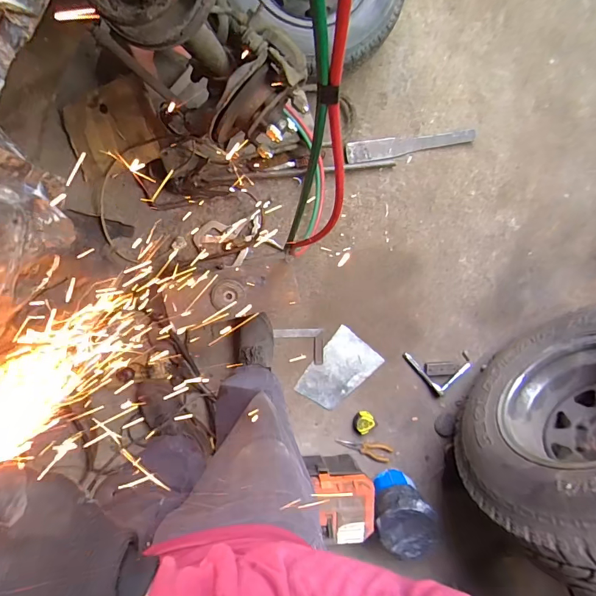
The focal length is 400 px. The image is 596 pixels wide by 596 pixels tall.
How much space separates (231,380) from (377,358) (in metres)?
0.52

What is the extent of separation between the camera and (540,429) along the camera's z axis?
1177 millimetres

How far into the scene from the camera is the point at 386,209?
1231mm

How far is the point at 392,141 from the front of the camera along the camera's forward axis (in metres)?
1.20

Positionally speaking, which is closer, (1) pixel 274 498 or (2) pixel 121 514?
(1) pixel 274 498

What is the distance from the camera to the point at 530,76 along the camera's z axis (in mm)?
1208

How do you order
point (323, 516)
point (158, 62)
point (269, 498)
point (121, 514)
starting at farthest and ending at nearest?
1. point (323, 516)
2. point (158, 62)
3. point (121, 514)
4. point (269, 498)

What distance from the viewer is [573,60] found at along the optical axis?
1.18m

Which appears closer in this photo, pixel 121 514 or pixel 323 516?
pixel 121 514

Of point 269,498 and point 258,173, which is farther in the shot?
point 258,173

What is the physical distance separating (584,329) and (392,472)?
29.99 inches

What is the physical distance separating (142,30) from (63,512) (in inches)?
18.40

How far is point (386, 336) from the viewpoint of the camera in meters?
1.31

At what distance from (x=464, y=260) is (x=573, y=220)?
0.37 meters

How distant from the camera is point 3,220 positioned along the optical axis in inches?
11.65

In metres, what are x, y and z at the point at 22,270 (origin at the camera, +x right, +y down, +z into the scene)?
(-0.241, -0.024, 0.346)

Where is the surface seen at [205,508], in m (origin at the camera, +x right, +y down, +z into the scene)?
(-0.129, 0.292, 0.550)

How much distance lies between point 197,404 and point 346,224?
0.74 meters

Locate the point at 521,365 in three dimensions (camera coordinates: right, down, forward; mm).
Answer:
(685, 206, 1210)

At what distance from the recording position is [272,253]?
3.971 feet

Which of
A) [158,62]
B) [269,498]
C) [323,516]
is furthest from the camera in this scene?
[323,516]

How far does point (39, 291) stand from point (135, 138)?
0.81 meters

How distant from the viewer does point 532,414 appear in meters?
1.20
